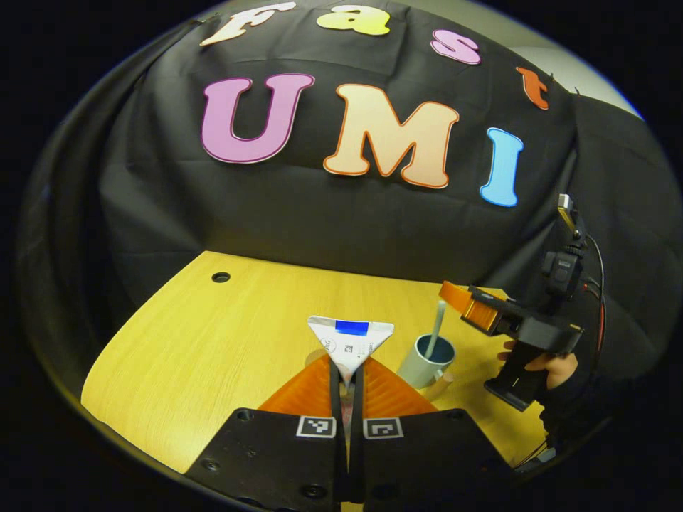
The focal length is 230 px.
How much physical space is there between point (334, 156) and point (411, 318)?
50.3 centimetres

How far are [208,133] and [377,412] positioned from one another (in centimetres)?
68.5

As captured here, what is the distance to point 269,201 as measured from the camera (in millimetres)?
575

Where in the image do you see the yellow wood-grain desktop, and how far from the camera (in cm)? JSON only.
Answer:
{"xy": [215, 341], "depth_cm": 36.0}

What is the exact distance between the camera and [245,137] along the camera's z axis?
46.8 centimetres

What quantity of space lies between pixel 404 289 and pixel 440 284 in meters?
0.158

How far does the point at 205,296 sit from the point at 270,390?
0.311m

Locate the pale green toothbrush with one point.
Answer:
[437,327]

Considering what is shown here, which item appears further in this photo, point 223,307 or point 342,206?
point 342,206

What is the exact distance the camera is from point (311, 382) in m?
0.097

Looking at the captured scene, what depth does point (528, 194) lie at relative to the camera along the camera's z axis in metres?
0.546

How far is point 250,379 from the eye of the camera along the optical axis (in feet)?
1.003

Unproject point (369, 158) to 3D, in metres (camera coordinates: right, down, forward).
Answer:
(0.069, -0.282, 0.526)

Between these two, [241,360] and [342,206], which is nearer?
[241,360]

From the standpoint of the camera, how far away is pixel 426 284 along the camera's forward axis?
71.8 centimetres

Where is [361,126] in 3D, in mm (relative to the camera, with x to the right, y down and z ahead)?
(45, -367, 480)

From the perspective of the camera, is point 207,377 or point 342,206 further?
point 342,206

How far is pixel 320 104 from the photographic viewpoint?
0.443 metres

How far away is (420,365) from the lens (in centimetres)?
30.2
